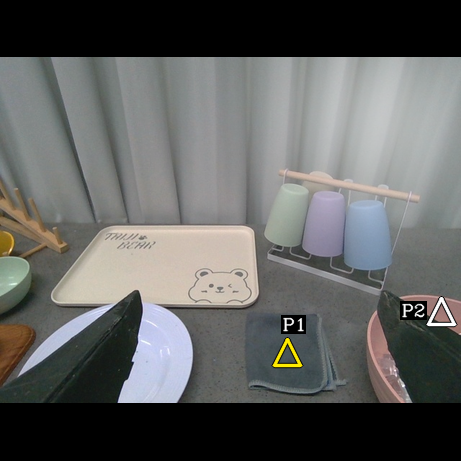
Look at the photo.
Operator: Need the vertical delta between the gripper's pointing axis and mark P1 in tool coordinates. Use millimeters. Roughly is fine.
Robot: 284 millimetres down
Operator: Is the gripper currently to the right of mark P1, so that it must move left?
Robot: no
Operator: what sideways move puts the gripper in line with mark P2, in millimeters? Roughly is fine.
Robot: 273 millimetres to the right
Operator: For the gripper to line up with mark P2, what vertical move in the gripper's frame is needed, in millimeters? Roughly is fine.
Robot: 211 millimetres down
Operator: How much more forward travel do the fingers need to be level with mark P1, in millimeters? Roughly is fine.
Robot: 194 millimetres
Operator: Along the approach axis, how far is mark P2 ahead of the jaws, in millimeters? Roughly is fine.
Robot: 203 millimetres
